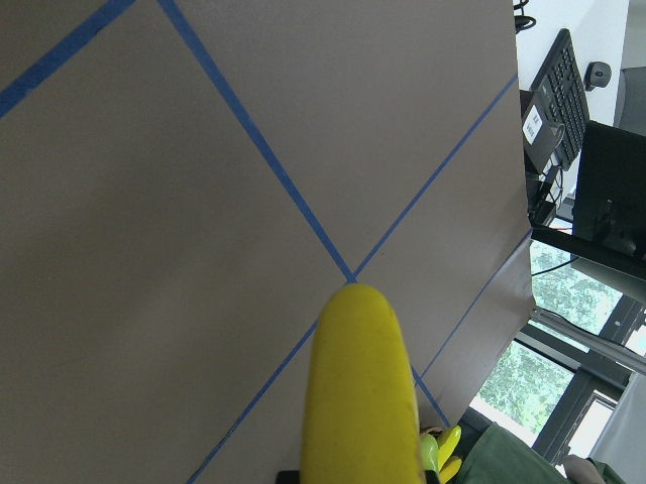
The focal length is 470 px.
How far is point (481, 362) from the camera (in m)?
1.14
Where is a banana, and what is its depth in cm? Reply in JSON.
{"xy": [359, 422], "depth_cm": 13.6}
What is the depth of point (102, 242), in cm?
34.2
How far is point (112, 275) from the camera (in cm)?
35.7
